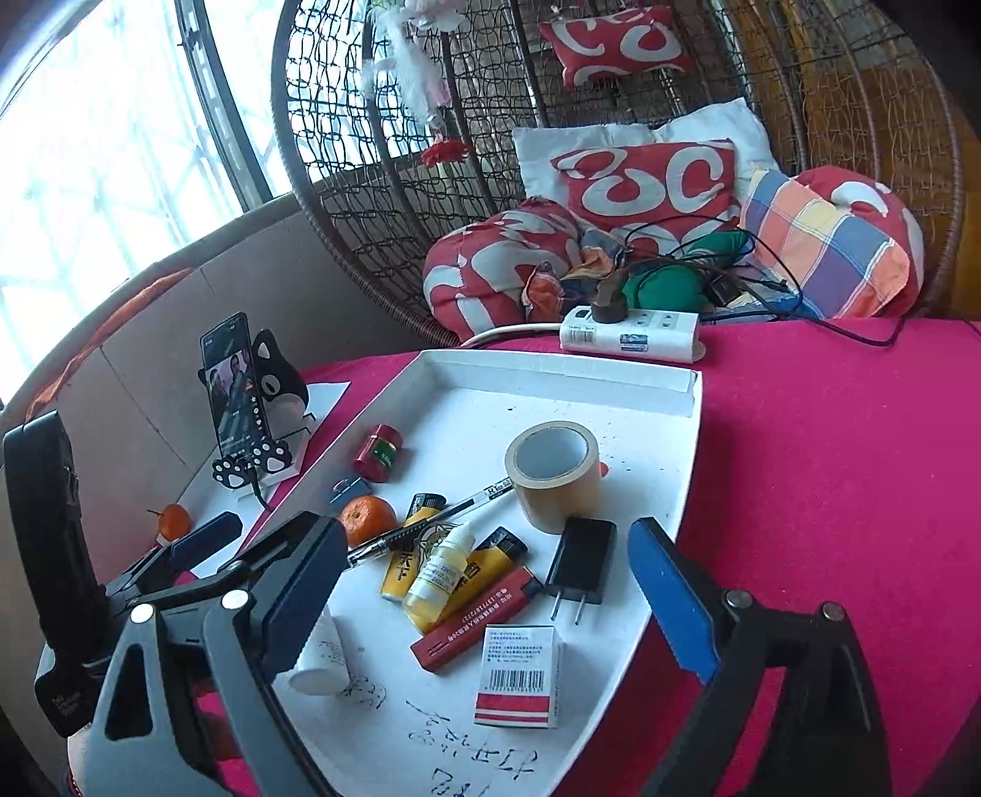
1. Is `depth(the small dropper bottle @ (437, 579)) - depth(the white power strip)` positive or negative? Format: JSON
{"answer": "negative"}
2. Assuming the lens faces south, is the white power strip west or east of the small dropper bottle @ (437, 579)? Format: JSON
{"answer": "west"}
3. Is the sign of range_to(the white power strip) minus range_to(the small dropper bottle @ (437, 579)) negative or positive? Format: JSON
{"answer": "positive"}
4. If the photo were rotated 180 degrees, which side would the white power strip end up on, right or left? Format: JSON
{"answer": "left"}
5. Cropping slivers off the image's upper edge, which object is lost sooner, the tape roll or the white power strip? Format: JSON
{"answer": "the white power strip"}
